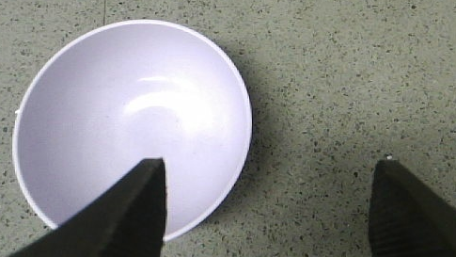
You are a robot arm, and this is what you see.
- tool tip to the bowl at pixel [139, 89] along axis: 19 cm
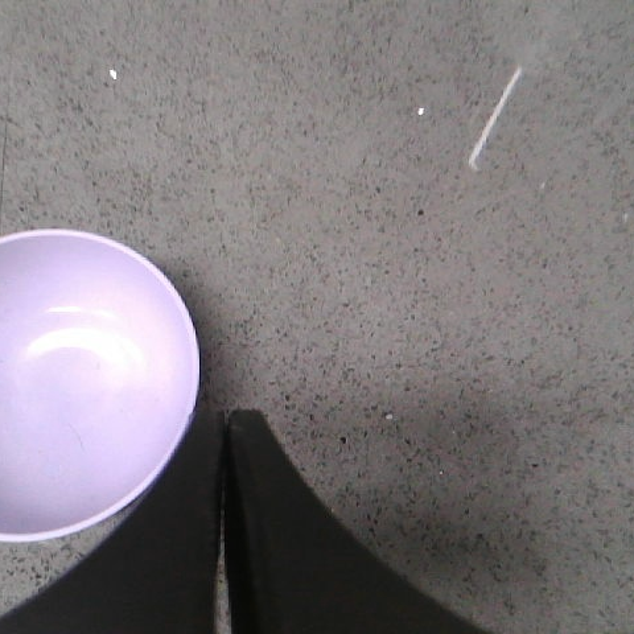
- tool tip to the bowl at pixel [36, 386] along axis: 18 cm
